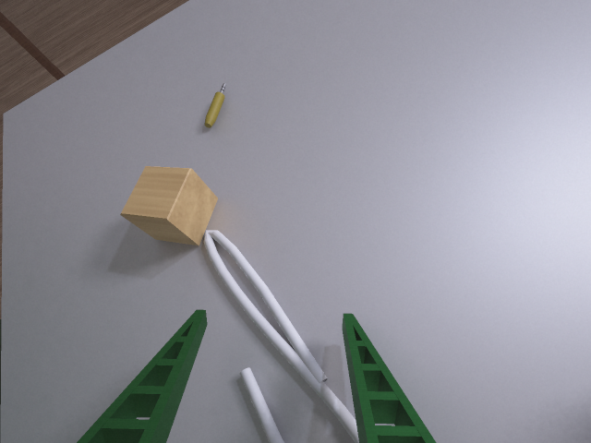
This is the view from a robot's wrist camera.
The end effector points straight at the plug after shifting 5.9 cm to the left and 8.5 cm up.
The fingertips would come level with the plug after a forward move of 16.7 cm.
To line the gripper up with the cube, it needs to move 6.5 cm to the left.
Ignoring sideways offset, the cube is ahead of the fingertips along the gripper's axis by 5.7 cm.
